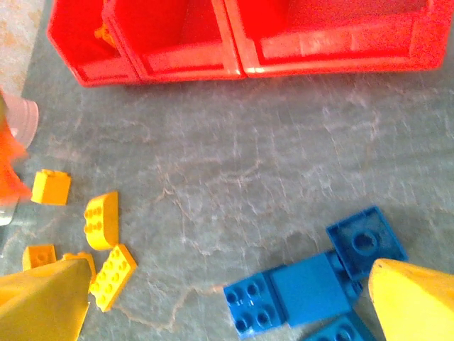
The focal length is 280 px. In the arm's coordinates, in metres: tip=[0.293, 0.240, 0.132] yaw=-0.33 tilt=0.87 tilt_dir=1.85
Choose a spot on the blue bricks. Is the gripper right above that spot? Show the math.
Blue bricks: pixel (305, 285)
Where the gripper would land: (311, 255)
Gap right in the image ≈ -0.006 m
Gap up in the image ≈ -0.017 m
Image right, in the arm's axes = (cos(yaw), sin(yaw)) = (cos(-0.33), sin(-0.33)) = (0.946, -0.324)
Image up, in the arm's axes = (-sin(yaw), cos(yaw)) = (0.324, 0.946)
Move = gap right × image right + gap up × image up = -0.006 × (0.946, -0.324) + (-0.017) × (0.324, 0.946) = (-0.011, -0.014) m
Target = tip + move = (0.293, 0.240) + (-0.011, -0.014) = (0.282, 0.226) m
Distance to move = √((-0.011)² + (-0.014)²) = 0.018 m
Lined up (within 0.02 m)? 0.018 < 0.02, so yes
